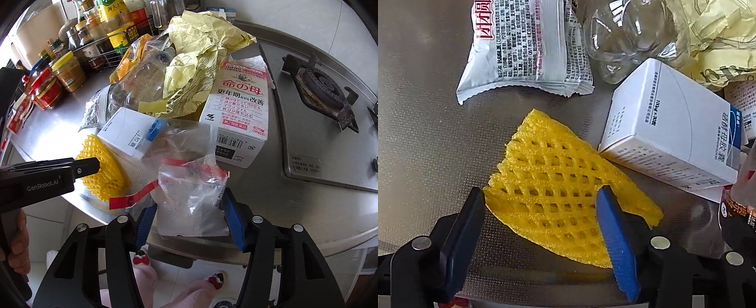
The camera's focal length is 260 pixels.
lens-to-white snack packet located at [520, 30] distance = 117 millimeters
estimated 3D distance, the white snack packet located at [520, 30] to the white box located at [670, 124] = 84 millimeters
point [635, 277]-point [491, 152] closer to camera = point [635, 277]
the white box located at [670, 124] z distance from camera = 115 millimeters
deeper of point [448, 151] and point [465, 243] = point [448, 151]
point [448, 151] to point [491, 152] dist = 23 millimeters
